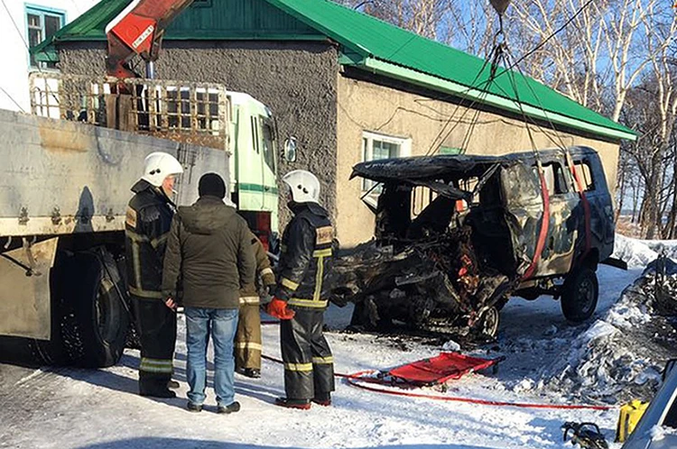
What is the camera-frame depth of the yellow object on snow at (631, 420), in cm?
445.7
